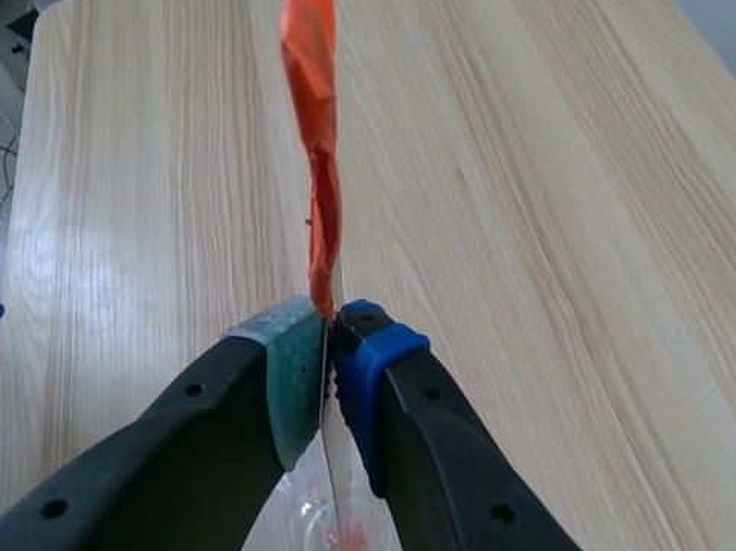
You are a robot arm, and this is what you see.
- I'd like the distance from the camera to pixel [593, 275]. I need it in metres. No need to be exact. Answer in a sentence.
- In this image, the depth of pixel [593, 275] is roughly 0.41 m.
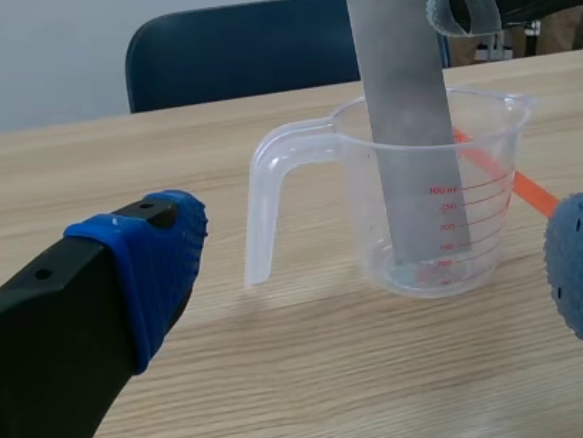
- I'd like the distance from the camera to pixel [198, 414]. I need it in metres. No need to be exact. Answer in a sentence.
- In this image, the depth of pixel [198, 414] is roughly 0.23 m.
